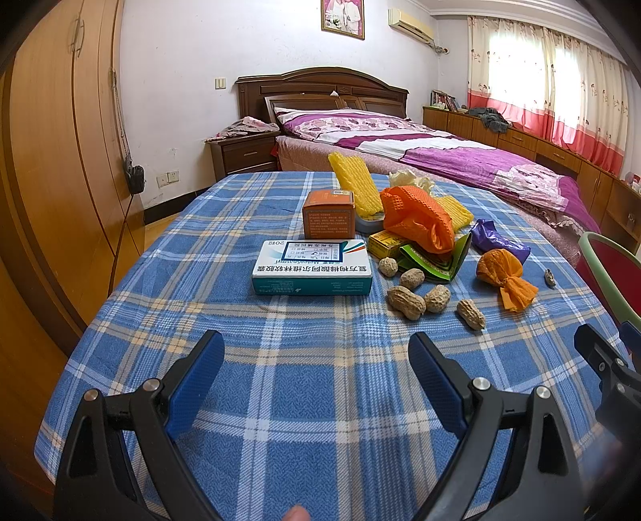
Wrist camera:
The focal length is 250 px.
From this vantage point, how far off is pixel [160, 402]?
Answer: 6.1 centimeters
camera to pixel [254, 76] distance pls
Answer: 149.2 centimeters
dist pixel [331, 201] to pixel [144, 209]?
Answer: 195.5 centimeters
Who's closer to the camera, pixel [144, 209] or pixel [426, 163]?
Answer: pixel [426, 163]
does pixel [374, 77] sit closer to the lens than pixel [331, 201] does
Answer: nope
